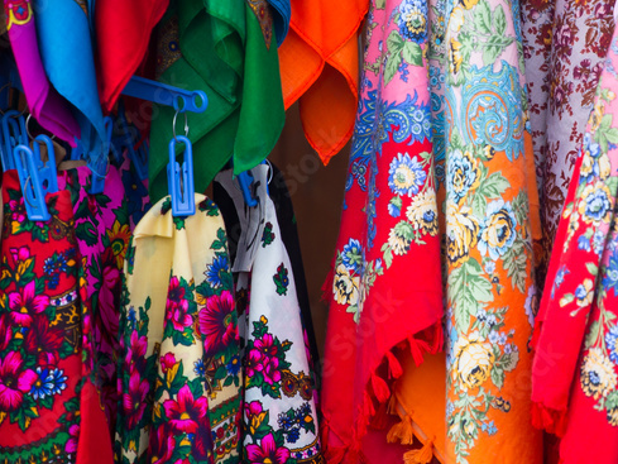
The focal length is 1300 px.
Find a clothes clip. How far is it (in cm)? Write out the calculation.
Pixel: (36, 176)
Endpoints: (36, 137), (37, 220)
Size in the image = √((37 − 36)² + (220 − 137)²) = 83 px
True size ≈ 6.3 cm
Distance from the camera = focal length × true size ÷ size in the image = 1300 × 6.3 ÷ 83 = 98.7 cm
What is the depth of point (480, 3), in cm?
96.5
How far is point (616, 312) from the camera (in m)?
0.913
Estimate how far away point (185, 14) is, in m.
1.014
